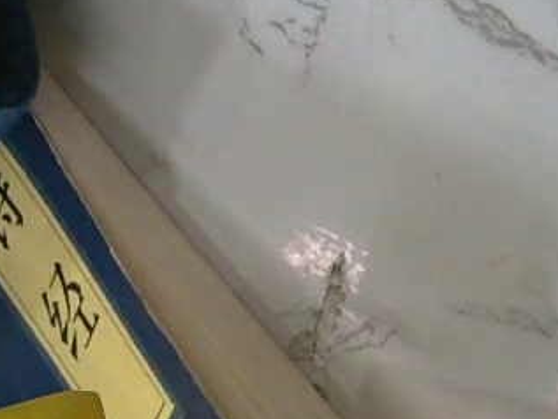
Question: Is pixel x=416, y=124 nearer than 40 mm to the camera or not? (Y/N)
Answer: N

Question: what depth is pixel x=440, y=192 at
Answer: roughly 97 mm

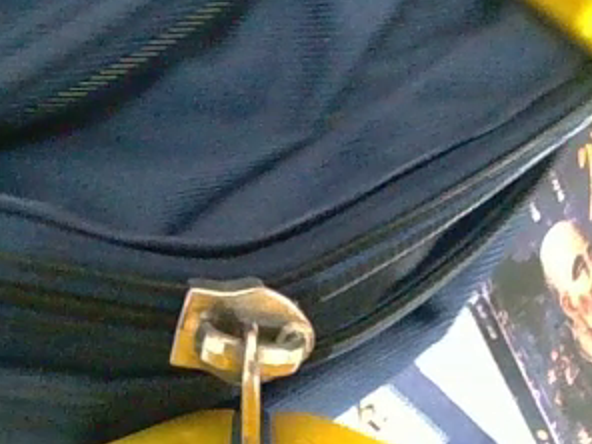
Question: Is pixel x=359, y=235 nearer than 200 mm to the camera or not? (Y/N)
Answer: Y

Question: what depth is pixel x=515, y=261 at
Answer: roughly 338 mm

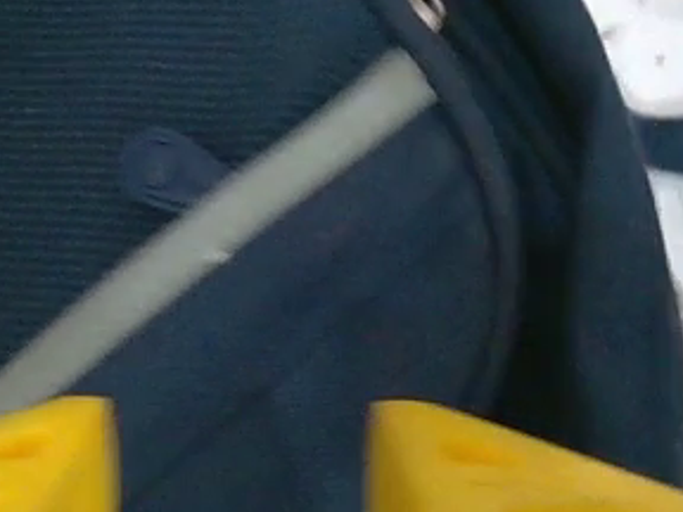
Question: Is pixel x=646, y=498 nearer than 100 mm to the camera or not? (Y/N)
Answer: Y

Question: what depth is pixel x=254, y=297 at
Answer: roughly 159 mm

